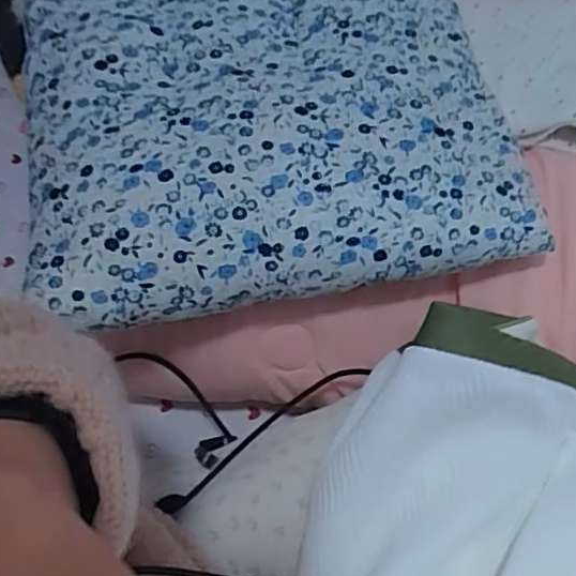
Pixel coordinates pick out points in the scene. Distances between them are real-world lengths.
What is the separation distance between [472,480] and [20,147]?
0.679 m

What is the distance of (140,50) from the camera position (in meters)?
0.534

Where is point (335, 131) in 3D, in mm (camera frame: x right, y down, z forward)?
(37, -108, 480)

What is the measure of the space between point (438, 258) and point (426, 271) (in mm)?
13

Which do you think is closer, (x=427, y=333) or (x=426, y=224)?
(x=427, y=333)

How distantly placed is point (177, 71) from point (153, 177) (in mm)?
106

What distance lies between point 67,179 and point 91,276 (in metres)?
0.074

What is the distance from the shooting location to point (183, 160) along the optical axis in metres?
0.470

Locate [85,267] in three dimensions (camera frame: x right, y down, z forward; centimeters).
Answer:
(-13.2, -1.0, 45.6)

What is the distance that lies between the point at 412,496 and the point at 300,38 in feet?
1.199

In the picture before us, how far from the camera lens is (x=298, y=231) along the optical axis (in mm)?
457

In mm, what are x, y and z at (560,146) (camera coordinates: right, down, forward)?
(248, -126, 578)

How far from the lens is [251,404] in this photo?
24.68 inches

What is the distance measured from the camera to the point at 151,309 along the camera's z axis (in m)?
0.465

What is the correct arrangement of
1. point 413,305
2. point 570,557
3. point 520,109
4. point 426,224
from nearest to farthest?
point 570,557
point 426,224
point 413,305
point 520,109

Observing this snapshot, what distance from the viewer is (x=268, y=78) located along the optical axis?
511 mm

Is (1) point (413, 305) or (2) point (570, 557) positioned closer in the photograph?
(2) point (570, 557)

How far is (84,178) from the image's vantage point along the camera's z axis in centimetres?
47.7

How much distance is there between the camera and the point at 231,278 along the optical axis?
46.2 cm

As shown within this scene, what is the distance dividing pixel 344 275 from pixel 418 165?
0.095 meters

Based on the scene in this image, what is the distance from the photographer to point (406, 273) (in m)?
0.473

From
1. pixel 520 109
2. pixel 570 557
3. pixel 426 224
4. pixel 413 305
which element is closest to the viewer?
pixel 570 557

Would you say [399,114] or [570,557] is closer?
[570,557]
